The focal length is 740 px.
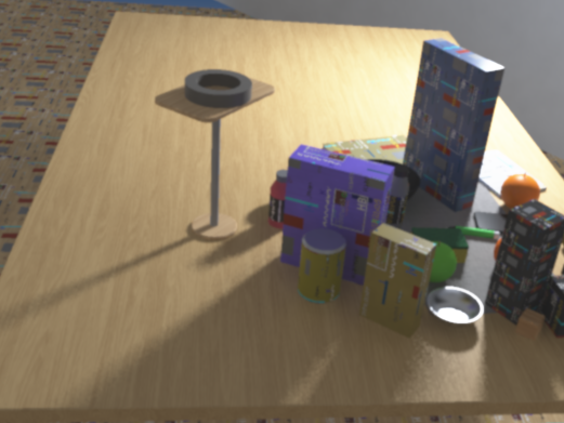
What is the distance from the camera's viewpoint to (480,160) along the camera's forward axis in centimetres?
150.1

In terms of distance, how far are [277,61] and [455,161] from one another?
0.895 meters

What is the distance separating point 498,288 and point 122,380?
0.631 meters

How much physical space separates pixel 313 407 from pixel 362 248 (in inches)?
12.39

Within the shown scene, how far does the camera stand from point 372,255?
116.7cm

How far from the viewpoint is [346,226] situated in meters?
1.260

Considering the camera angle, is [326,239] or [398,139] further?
[398,139]

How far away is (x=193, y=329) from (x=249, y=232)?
0.299 metres

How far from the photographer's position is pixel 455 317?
48.76 inches

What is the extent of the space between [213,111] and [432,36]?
155.9 centimetres

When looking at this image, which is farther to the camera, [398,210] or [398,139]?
[398,139]

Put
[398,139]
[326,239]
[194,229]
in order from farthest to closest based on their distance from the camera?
[398,139] > [194,229] > [326,239]

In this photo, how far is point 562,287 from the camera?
1.198m

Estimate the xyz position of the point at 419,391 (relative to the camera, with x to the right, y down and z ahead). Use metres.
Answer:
(0.205, 0.269, 1.094)

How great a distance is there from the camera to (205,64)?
2173 mm

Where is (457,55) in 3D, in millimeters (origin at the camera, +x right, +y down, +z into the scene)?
(346, -308, 1441)

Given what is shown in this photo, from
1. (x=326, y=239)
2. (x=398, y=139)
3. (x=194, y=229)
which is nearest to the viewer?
(x=326, y=239)

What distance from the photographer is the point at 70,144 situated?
169.0cm

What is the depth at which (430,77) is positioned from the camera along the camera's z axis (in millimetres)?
1514

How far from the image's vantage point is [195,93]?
4.042 ft

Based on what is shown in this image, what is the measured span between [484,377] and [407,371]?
0.395ft

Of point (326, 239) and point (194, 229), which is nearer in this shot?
point (326, 239)

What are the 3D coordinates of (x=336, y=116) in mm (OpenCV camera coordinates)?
(141, -249, 1924)
